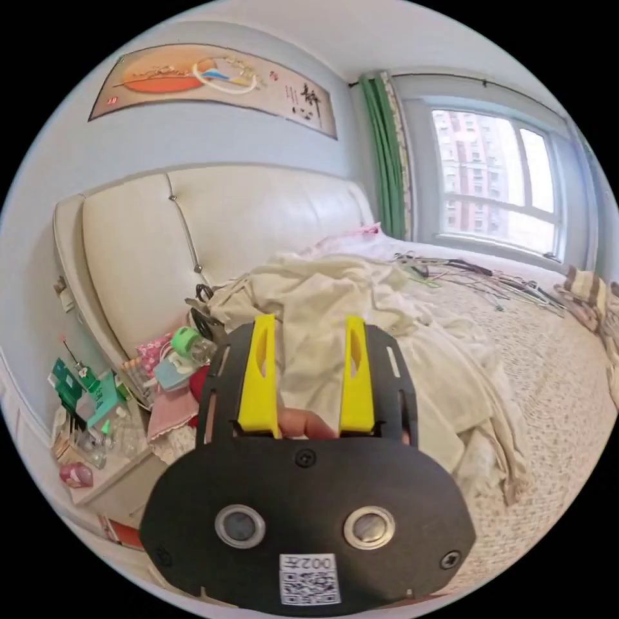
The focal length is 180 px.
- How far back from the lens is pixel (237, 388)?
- It's about 72 millimeters away.
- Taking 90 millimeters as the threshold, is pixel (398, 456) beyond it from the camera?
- Nope
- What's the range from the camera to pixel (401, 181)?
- I'd estimate 1768 millimeters.
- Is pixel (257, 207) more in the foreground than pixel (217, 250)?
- Nope
